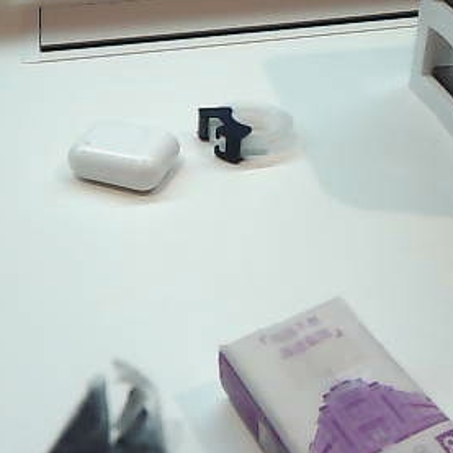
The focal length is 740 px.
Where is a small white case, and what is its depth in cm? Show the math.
Position in the image: (118, 152)
Opposite edges: (74, 144), (171, 164)
Apparent span = √((171 - 74)² + (164 - 144)²) = 99 px
Physical span ≈ 5.4 cm
Distance from the camera = focal length · physical span / apparent span = 740 · 5.4 / 99 = 40.4 cm
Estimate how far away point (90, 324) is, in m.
0.31
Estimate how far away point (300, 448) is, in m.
0.22
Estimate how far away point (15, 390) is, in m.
0.28
